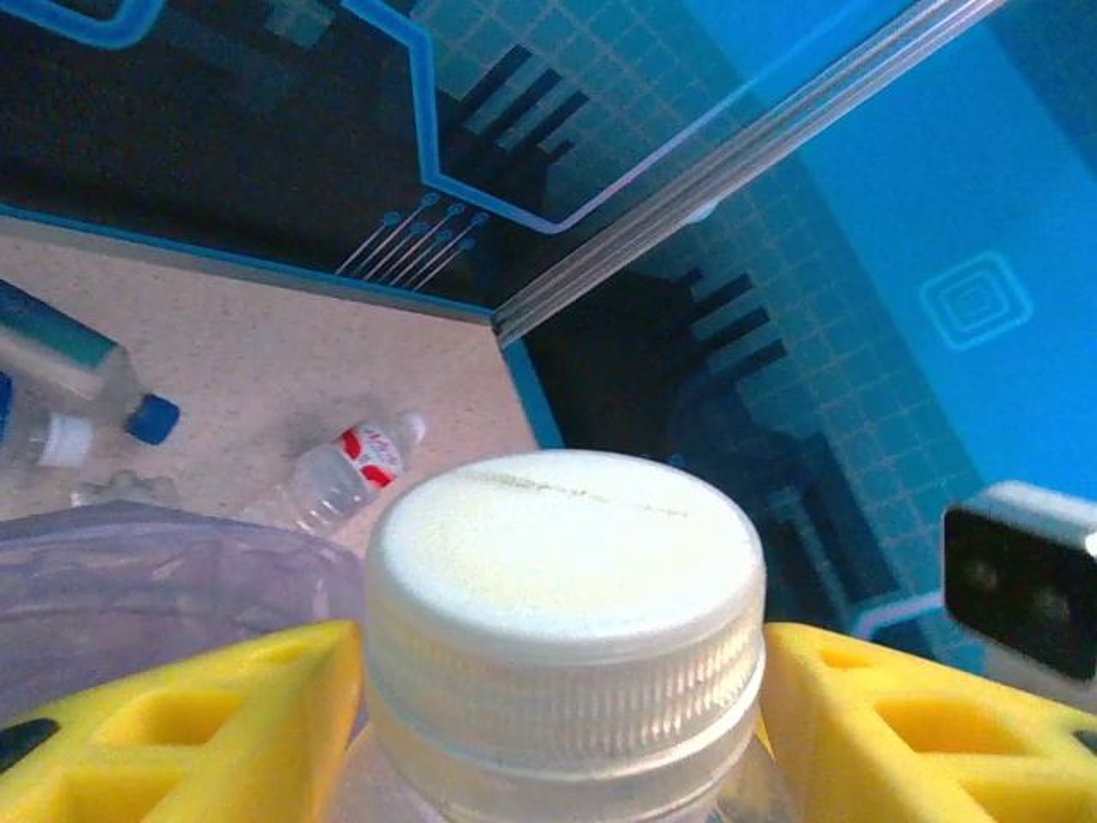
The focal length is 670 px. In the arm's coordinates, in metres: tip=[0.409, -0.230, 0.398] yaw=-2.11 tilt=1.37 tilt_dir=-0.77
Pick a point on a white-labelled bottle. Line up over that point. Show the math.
White-labelled bottle: at (336, 479)
Where the gripper would land: (557, 655)
Gap right in the image ≈ 0.110 m (as if seen from straight overhead; perspective puts the point's pixel left of the landing spot)
Gap up in the image ≈ 0.268 m
Image right, in the arm's axes = (cos(yaw), sin(yaw)) = (cos(-2.11), sin(-2.11)) = (-0.513, -0.858)
Image up, in the arm's axes = (-sin(yaw), cos(yaw)) = (0.858, -0.513)
Move = gap right × image right + gap up × image up = 0.110 × (-0.513, -0.858) + 0.268 × (0.858, -0.513) = (0.174, -0.232) m
Target = tip + move = (0.409, -0.230) + (0.174, -0.232) = (0.583, -0.462) m
Distance to move = √(0.174² + (-0.232)²) = 0.290 m
Already lined up (within 0.02 m)? 0.290 ≥ 0.02, so no
